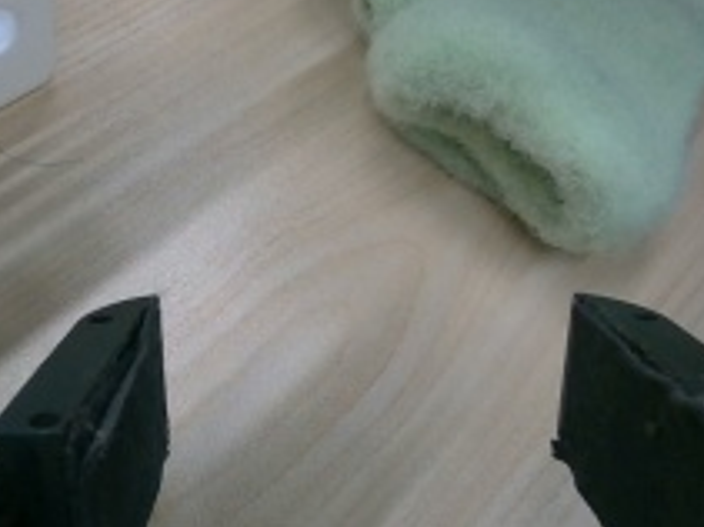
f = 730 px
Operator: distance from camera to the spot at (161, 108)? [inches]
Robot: 6.0 in.
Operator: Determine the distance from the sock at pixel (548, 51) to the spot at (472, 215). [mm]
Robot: 36 mm.
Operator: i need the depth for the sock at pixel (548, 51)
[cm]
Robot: 15.0 cm.
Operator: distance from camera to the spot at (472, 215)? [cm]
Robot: 16.1 cm.
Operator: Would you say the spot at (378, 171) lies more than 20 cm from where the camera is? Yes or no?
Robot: No.
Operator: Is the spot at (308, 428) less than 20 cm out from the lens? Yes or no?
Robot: Yes.
